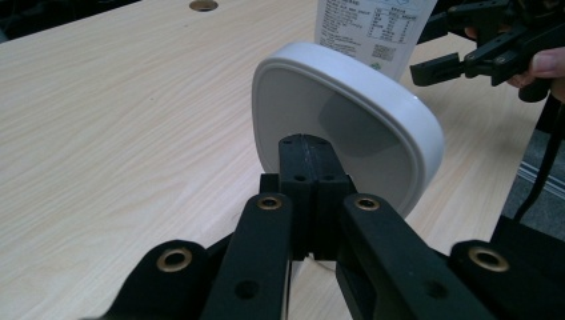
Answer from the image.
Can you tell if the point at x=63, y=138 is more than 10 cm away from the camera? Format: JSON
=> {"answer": true}
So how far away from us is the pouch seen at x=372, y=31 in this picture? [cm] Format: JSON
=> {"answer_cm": 27.7}
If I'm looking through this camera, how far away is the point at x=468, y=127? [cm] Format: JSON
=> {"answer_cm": 34.6}
